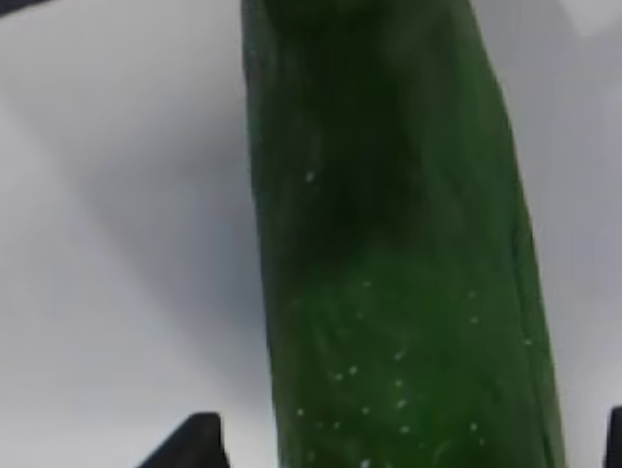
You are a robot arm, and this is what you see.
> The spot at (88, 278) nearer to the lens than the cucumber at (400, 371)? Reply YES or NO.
NO
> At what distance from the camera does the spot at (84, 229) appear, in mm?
Around 184 millimetres.
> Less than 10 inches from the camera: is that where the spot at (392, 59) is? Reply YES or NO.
YES
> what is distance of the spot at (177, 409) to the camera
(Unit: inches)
Around 6.9 inches.
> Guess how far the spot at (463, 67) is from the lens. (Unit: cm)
That's 14.7 centimetres.
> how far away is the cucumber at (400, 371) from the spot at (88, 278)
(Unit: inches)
My estimate is 2.9 inches.
